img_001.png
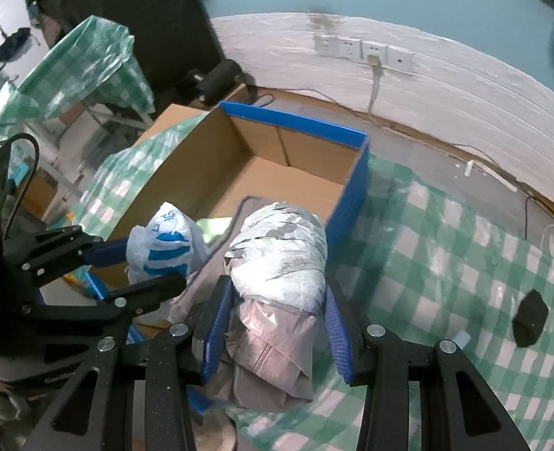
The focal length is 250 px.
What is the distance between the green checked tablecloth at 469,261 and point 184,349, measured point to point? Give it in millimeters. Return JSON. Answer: {"estimate_mm": 334}
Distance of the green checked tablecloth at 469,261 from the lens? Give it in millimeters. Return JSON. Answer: {"estimate_mm": 252}
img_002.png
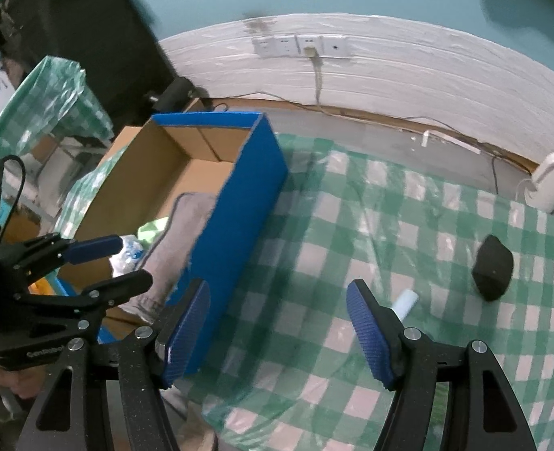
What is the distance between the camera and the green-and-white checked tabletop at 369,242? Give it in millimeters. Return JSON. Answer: {"estimate_mm": 283}
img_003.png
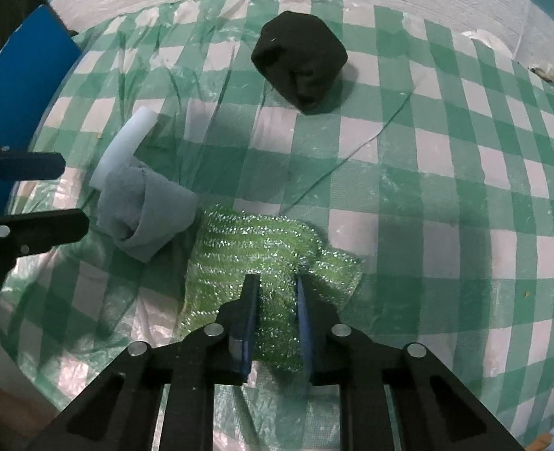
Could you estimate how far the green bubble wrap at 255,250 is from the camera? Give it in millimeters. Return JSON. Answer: {"estimate_mm": 128}
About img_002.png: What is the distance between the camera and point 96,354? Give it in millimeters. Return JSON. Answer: {"estimate_mm": 63}
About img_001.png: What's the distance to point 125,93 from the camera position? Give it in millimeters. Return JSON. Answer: {"estimate_mm": 570}
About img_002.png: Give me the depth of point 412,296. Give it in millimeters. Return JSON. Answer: {"estimate_mm": 240}
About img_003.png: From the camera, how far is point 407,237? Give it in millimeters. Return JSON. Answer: {"estimate_mm": 136}
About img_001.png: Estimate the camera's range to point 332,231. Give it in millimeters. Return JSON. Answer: {"estimate_mm": 228}
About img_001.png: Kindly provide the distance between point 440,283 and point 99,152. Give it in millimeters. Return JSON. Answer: {"estimate_mm": 1739}
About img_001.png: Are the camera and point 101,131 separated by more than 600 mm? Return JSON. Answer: {"estimate": true}
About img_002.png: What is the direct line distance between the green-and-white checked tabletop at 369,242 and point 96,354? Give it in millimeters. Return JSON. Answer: {"estimate_mm": 281}
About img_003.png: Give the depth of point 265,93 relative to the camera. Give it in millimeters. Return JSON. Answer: {"estimate_mm": 163}
